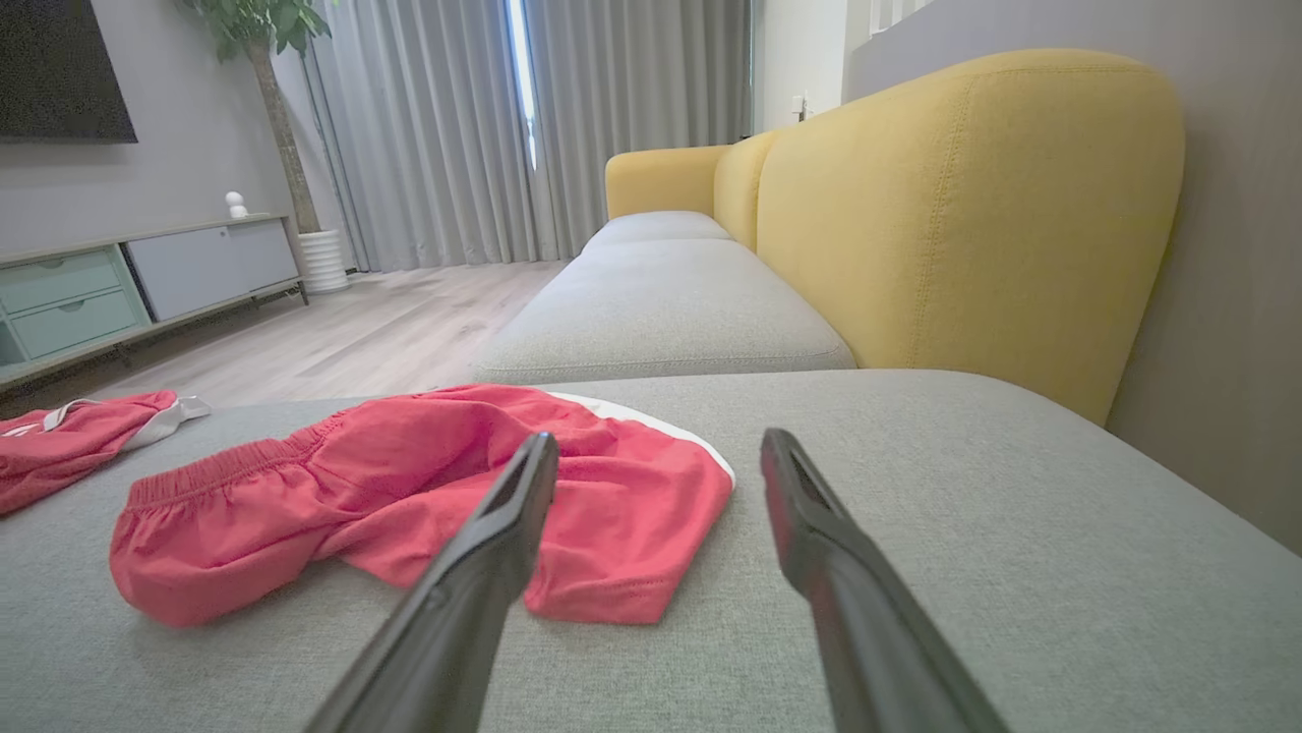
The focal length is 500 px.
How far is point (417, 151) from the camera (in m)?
3.43
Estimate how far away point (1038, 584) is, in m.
0.24
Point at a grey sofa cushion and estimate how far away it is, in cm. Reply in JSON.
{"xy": [657, 308], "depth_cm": 78.5}
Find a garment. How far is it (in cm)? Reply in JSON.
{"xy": [359, 492], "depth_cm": 26.5}
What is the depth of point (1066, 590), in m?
0.23
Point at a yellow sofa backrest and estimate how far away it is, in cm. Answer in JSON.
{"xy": [969, 196], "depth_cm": 54.2}
